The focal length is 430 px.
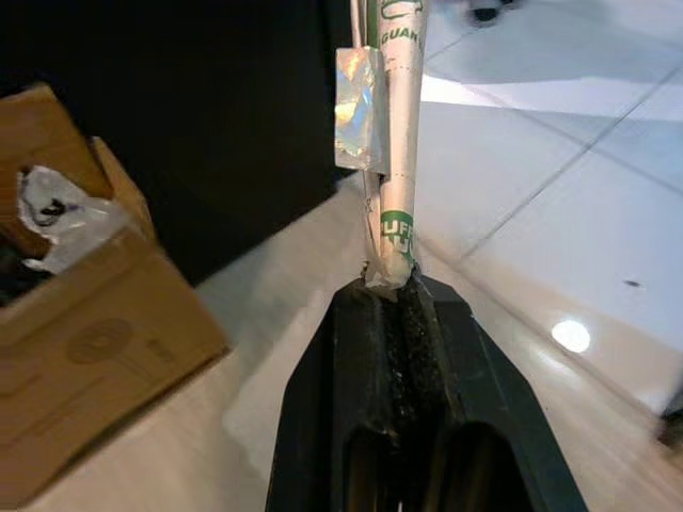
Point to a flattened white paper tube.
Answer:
(397, 127)

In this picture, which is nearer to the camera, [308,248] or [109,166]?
[109,166]

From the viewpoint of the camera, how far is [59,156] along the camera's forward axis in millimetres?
545

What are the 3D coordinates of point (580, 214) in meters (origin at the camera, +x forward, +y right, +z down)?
(0.924, 0.513, -0.075)

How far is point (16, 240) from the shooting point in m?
0.539

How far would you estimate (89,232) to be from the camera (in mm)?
460

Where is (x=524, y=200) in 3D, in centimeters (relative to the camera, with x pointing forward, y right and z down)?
(95.7, 40.7, -11.1)

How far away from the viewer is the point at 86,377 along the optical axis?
23.08 inches

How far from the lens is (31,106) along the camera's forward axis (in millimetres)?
496

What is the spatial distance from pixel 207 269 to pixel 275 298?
0.152 meters

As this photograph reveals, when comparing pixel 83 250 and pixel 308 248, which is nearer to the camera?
pixel 83 250

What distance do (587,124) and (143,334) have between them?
1.099 metres

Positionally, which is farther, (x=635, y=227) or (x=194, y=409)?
(x=635, y=227)

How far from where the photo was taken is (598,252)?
0.873 meters

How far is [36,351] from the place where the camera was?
0.506 meters

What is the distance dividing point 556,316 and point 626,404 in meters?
0.176

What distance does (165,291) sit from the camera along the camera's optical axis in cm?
58.7

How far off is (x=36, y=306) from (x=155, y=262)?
13.1 centimetres
